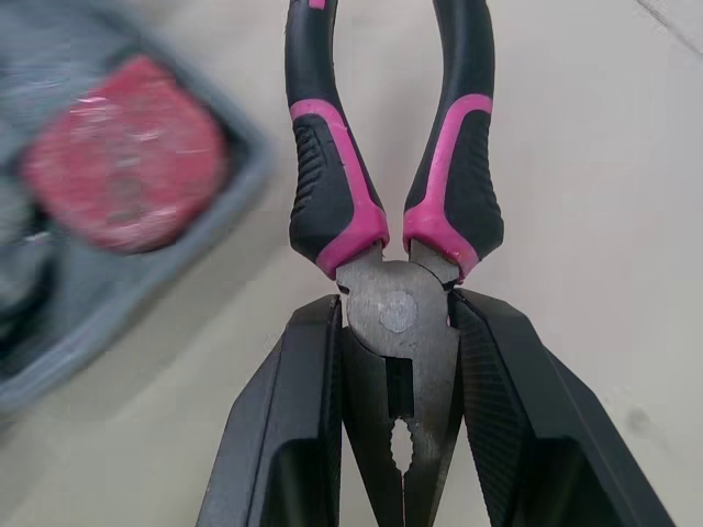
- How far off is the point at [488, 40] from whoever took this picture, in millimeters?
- approximately 92 mm
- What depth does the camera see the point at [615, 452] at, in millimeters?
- approximately 58 mm
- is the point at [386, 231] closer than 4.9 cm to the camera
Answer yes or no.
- no
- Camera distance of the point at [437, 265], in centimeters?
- approximately 8.8 cm
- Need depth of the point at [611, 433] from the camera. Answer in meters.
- approximately 0.060 m
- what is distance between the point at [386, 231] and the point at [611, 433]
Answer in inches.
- approximately 2.0 in
